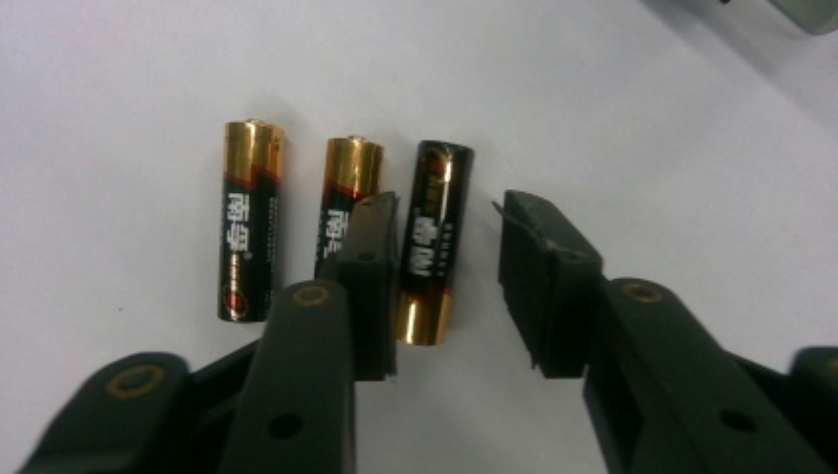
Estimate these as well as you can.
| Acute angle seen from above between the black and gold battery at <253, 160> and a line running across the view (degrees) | 87° |
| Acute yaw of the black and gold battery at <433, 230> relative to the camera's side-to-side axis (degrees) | 82° |
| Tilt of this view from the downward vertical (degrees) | 5° |
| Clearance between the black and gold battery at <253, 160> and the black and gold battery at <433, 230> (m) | 0.031 meters |
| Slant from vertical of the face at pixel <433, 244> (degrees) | 86° |
